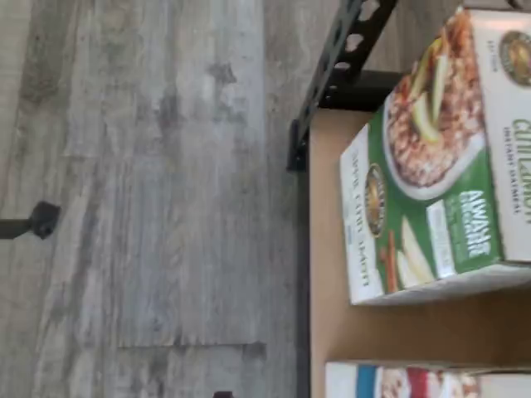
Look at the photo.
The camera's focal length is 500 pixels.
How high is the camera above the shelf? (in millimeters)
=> 396
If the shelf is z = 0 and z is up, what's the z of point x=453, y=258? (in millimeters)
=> 171
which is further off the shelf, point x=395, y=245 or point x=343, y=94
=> point x=395, y=245
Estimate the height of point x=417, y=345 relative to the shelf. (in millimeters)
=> 0
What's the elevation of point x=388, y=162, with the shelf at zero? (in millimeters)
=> 114
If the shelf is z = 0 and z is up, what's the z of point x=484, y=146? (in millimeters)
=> 203
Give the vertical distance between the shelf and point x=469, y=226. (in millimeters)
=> 189
